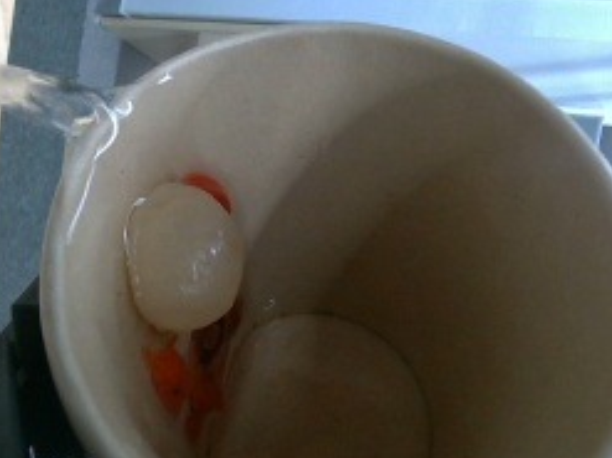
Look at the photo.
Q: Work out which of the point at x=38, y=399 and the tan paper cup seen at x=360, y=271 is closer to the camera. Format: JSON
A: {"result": "point at x=38, y=399"}
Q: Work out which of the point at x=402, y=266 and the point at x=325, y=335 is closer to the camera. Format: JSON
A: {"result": "point at x=402, y=266"}
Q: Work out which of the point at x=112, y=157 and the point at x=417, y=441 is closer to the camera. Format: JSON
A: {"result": "point at x=112, y=157"}
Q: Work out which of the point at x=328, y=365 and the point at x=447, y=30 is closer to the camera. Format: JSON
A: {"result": "point at x=328, y=365"}
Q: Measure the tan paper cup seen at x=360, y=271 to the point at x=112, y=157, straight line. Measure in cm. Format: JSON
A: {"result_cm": 8.1}
